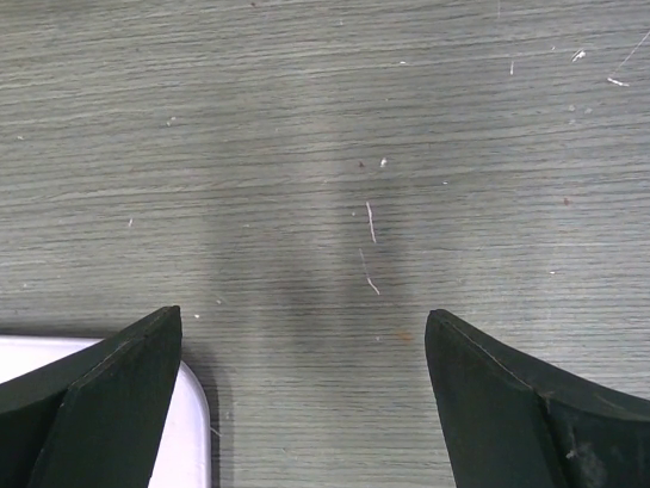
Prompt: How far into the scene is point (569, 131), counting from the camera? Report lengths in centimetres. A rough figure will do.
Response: 19 cm

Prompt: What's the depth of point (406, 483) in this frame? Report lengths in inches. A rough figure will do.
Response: 8 in

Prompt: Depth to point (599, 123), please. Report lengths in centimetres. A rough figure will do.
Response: 19 cm

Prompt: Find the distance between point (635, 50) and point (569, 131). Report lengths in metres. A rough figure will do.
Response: 0.04 m

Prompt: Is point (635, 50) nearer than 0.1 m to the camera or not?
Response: no

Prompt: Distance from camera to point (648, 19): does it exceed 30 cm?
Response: no

